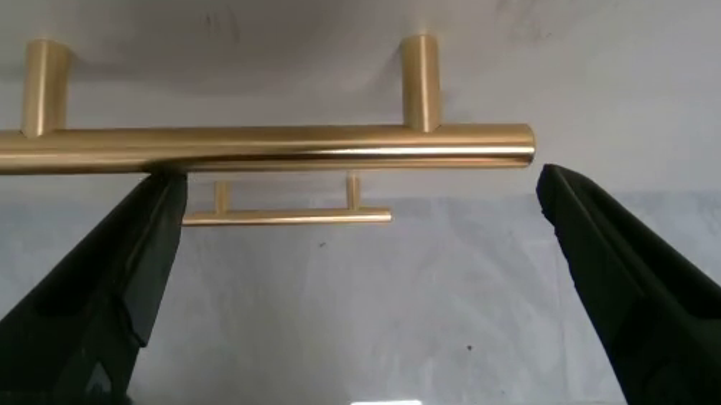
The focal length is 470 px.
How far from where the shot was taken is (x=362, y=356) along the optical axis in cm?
50.0

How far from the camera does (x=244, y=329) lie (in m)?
0.494

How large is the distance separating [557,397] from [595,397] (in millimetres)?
41

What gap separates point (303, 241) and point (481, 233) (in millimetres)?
197

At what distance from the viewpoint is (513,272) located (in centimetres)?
53.0

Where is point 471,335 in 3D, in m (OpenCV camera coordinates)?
(0.117, 0.142, 0.514)

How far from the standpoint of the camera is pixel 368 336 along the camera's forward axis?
1.653 feet

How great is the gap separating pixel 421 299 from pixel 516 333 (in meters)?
0.108

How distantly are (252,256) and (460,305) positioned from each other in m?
0.231

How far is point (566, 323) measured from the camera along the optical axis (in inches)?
20.75

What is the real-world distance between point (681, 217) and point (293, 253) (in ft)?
1.465

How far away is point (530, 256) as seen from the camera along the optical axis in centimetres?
53.5

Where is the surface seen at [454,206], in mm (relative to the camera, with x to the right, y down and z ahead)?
(103, 4, 529)

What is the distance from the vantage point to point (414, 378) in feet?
1.646

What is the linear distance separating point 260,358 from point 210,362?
0.173 feet

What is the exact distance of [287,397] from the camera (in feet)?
1.602

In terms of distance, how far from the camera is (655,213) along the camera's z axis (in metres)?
0.558

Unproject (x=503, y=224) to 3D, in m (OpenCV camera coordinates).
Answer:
(0.158, 0.025, 0.536)
